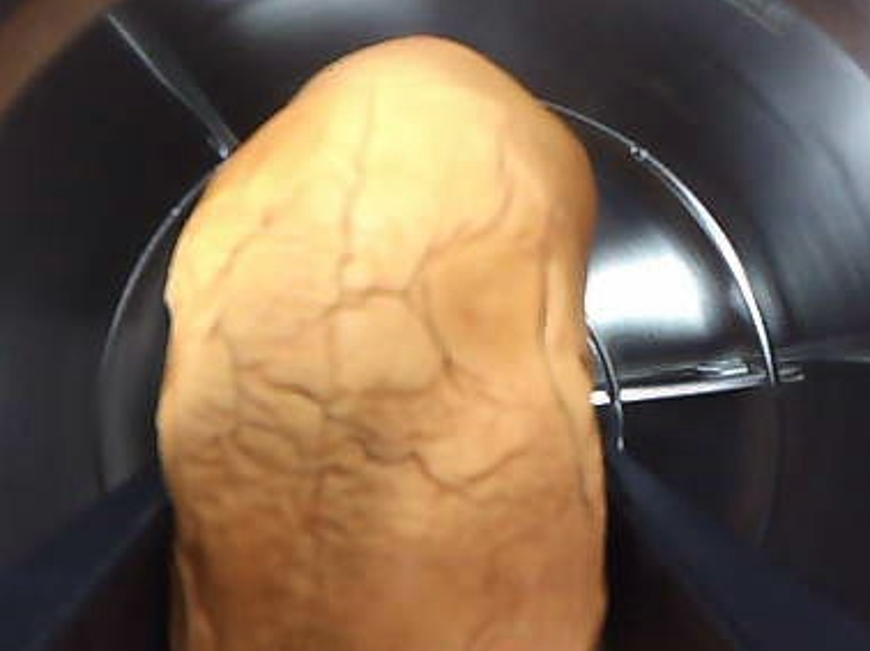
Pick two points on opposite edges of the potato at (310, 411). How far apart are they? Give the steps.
Actual span: about 4.1 cm
Endpoints: (157, 411), (594, 411)
Span in the image = 594 - 157 = 437 px
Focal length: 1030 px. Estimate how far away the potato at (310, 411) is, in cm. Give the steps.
Distance from the camera = focal length * actual span / span in the image = 1030 * 4.1 / 437 = 9.7 cm
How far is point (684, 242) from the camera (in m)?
0.162
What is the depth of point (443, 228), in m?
0.095
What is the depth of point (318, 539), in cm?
9.1
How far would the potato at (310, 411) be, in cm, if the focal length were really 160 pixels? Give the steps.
Distance from the camera = focal length * actual span / span in the image = 160 * 4.1 / 437 = 1.5 cm
